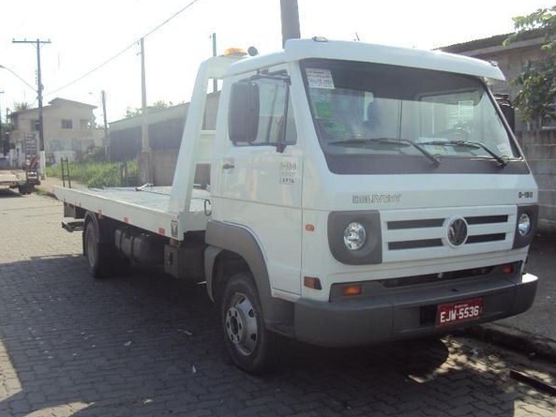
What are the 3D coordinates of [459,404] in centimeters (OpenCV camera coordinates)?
(129, 138, 411)

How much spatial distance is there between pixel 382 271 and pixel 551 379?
1.92m

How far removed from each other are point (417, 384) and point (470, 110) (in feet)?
7.25

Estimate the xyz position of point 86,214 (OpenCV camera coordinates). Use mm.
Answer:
(-2862, 84, 8775)

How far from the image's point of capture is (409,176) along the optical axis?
3.90 m

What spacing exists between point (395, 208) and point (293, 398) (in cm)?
160

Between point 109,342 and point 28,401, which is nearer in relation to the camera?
point 28,401

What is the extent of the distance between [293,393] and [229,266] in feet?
3.89

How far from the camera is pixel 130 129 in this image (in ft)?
151

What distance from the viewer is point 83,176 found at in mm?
31971

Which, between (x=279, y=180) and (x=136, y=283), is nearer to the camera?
(x=279, y=180)

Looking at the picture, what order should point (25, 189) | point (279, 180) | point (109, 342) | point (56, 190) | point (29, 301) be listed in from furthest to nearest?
point (25, 189)
point (56, 190)
point (29, 301)
point (109, 342)
point (279, 180)

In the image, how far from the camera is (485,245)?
4196 mm

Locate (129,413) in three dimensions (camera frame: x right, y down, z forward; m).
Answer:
(-1.02, 1.41, 4.01)

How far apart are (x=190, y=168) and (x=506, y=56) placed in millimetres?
8292

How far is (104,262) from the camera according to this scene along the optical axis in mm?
8078

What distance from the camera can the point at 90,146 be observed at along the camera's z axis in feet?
187

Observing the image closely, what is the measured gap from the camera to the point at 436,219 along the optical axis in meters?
3.97

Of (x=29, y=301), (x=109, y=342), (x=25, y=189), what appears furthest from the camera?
(x=25, y=189)

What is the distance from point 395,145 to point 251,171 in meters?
1.10

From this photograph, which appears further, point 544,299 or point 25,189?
point 25,189

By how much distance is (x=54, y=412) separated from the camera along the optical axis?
402cm

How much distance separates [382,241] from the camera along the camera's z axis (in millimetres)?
3719
